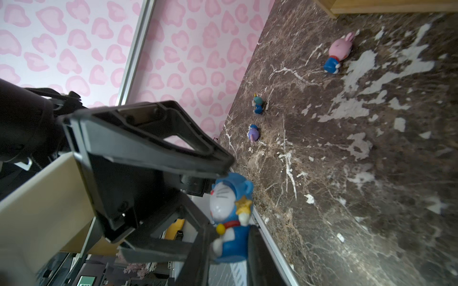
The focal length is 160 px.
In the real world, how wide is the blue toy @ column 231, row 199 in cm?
2.1cm

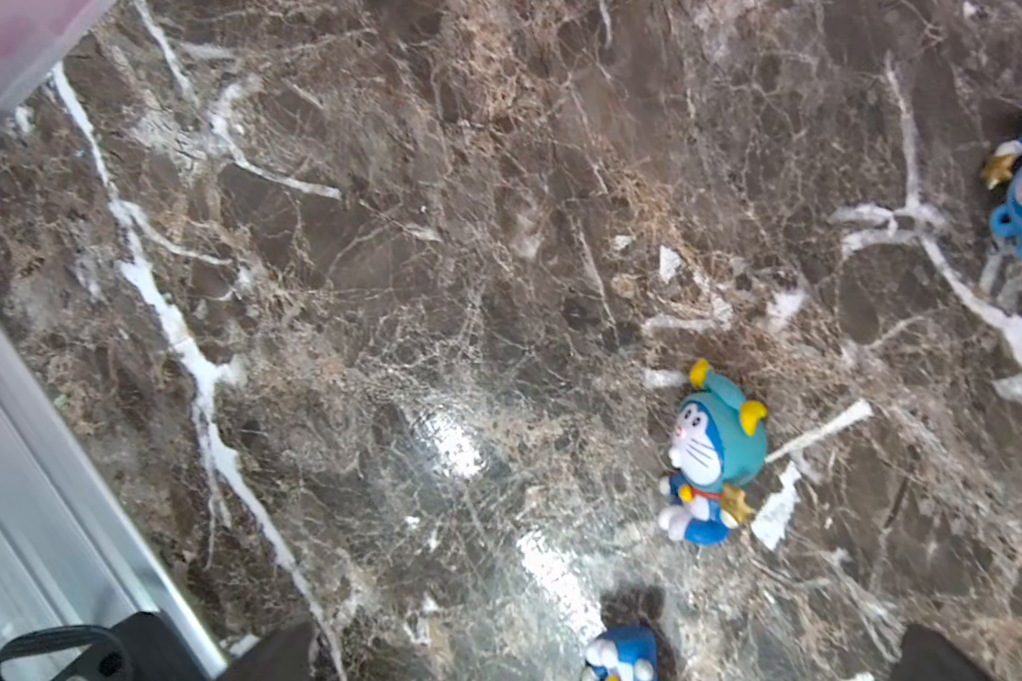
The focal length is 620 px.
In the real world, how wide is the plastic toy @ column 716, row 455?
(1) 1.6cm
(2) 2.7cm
2

